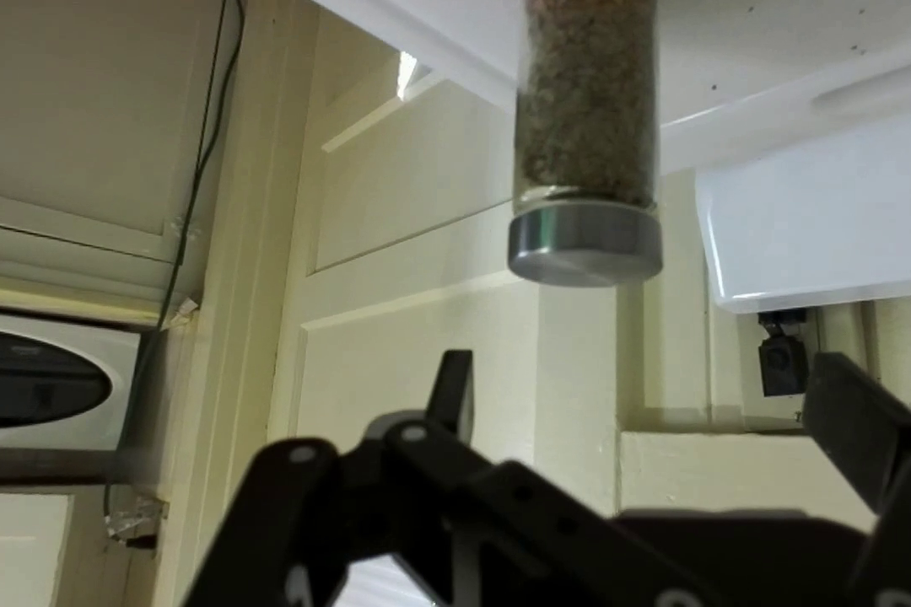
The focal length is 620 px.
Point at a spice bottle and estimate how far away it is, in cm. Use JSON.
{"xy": [583, 226], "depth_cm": 15.8}
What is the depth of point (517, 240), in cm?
17.3
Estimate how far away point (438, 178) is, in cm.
93.7
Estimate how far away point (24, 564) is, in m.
1.069
